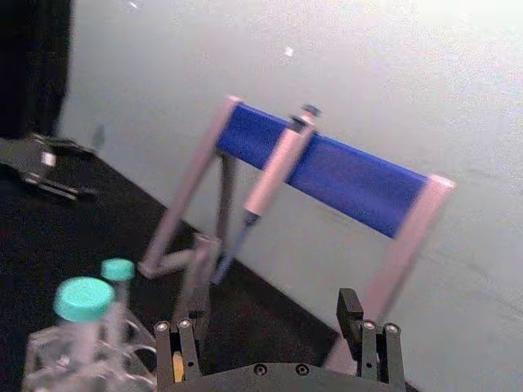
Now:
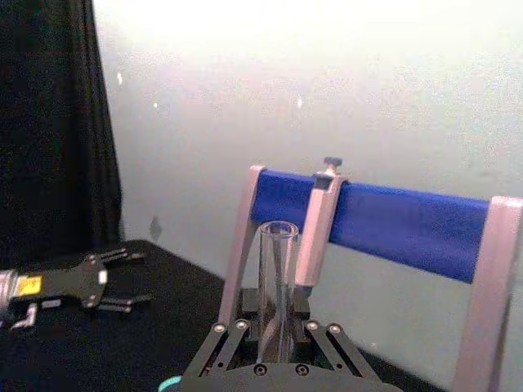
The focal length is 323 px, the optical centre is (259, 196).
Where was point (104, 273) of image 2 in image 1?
[50, 156]
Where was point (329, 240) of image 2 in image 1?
[286, 181]
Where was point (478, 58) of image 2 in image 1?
[454, 61]
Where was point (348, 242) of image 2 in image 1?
[303, 187]
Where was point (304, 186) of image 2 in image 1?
[276, 126]
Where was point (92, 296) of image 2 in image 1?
[33, 174]
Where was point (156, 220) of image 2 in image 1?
[102, 128]
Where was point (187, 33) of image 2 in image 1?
out of view
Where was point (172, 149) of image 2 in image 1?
[140, 58]
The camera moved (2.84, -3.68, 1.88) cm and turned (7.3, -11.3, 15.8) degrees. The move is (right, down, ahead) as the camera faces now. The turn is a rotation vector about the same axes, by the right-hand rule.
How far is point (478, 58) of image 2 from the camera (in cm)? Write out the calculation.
In image 1: (454, 61)
Lens distortion: small
Corrected for the turn = (454, 61) rotated by (-7.3, 11.3, -15.8) degrees = (492, 32)
Shift in y = 32 - 58 = -26 px
Pixels from centre = 32 - 196 = -164 px
Depth = (focal length × move down - pixels from centre × move ahead) / shift = (323 × (-3.68) - (-164) × 1.88) / (-26) = (-1188.64 - (-308.32)) / (-26) = -880.32 / (-26) = 33.9 cm
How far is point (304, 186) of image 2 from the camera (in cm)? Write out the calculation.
In image 1: (276, 126)
Lens distortion: small
Corrected for the turn = (276, 126) rotated by (-7.3, 11.3, -15.8) degrees = (325, 156)
Shift in y = 156 - 186 = -30 px
Pixels from centre = 156 - 196 = -40 px
Depth = (focal length × move down - pixels from centre × move ahead) / shift = (323 × (-3.68) - (-40) × 1.88) / (-30) = (-1188.64 - (-75.2)) / (-30) = -1113.44 / (-30) = 37.1 cm
